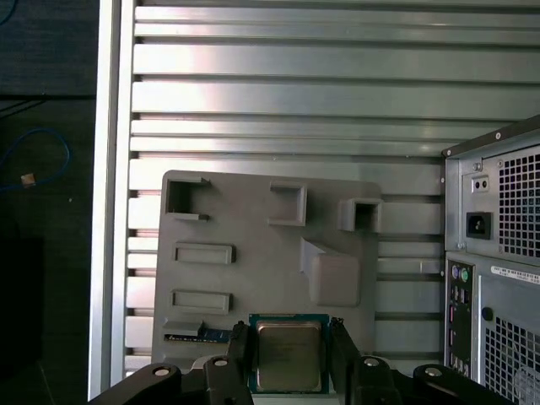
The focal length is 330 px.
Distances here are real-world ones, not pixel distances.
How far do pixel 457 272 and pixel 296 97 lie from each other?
230 millimetres

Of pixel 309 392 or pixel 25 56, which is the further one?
pixel 25 56

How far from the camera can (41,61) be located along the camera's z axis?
122.2 centimetres

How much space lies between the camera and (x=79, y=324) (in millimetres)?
1184

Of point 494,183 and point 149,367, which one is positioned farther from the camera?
point 494,183

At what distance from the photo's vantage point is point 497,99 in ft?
1.12

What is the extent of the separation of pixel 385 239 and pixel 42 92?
137.8 centimetres

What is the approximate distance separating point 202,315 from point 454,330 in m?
0.24

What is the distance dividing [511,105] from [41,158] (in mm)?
1394

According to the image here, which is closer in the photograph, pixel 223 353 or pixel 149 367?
pixel 149 367

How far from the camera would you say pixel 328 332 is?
0.501 ft

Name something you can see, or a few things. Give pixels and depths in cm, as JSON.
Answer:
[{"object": "ribbed table", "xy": [278, 97], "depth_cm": 34.1}]

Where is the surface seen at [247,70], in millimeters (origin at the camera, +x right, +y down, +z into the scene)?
(-23, -140, 342)

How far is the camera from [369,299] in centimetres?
33.1

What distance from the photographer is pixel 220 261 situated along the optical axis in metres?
0.32

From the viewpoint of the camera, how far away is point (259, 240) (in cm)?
33.1

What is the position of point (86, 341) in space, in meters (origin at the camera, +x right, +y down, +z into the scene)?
(-0.660, 0.483, 1.185)

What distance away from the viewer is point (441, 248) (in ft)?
1.11
